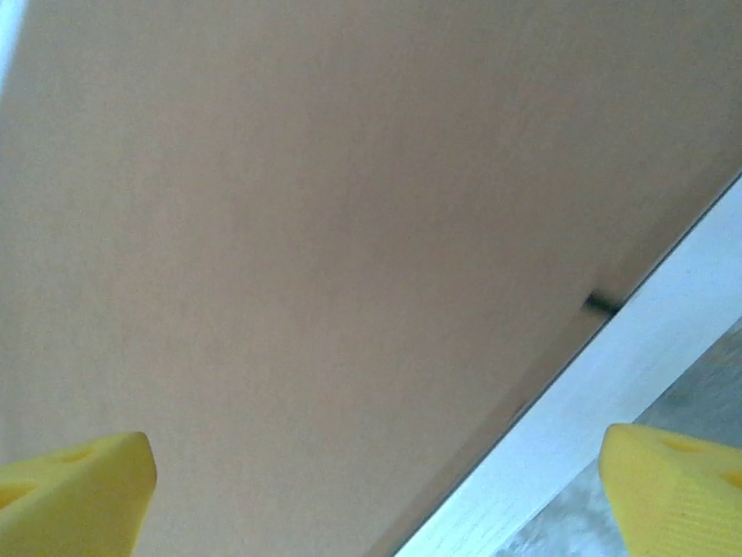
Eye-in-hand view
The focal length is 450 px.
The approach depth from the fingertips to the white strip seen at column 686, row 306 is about 0.033 metres.
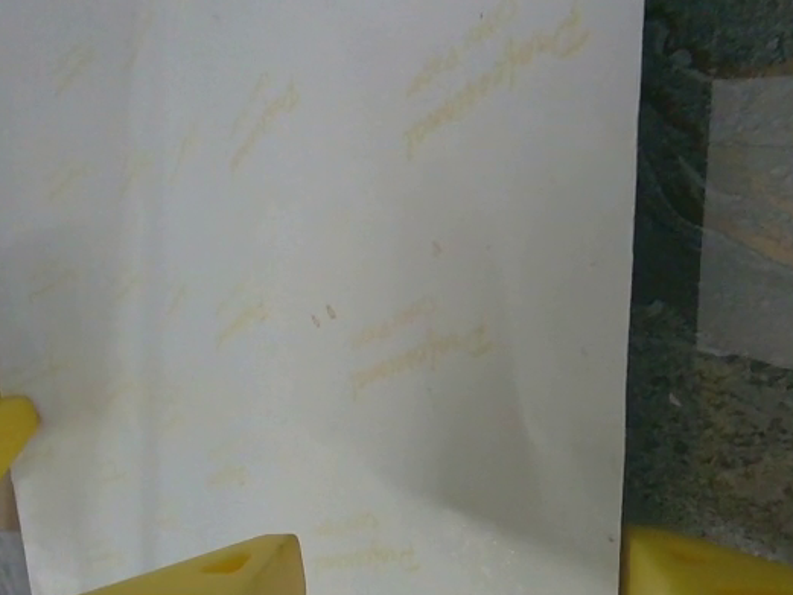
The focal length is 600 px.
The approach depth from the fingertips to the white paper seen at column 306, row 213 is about 0.087 metres.
